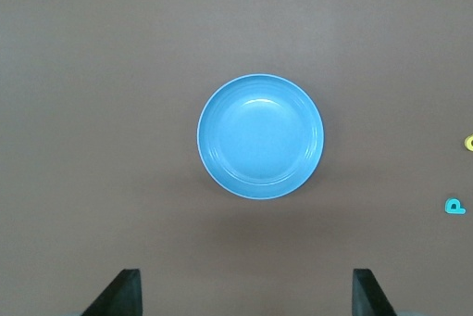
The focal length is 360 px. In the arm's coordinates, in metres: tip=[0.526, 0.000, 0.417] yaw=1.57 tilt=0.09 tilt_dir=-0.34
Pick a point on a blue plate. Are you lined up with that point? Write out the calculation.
Blue plate: pixel (260, 127)
Spot straight below the gripper: (271, 135)
Gap right in the picture ≈ -0.017 m
Gap up in the picture ≈ 0.013 m
Picture right, in the arm's axes = (cos(yaw), sin(yaw)) = (cos(1.57), sin(1.57)) = (0.001, 1.000)
Picture up, in the arm's axes = (-sin(yaw), cos(yaw)) = (-1.000, 0.001)
Move = gap right * picture right + gap up * picture up = -0.017 * (0.001, 1.000) + 0.013 * (-1.000, 0.001) = (-0.013, -0.017) m
New position = tip + move = (0.526, 0.000) + (-0.013, -0.017) = (0.513, -0.017) m
Distance to move = sqrt((-0.013)^2 + (-0.017)^2) = 0.021 m
Lined up (within 0.02 m)? 0.021 >= 0.02, so no
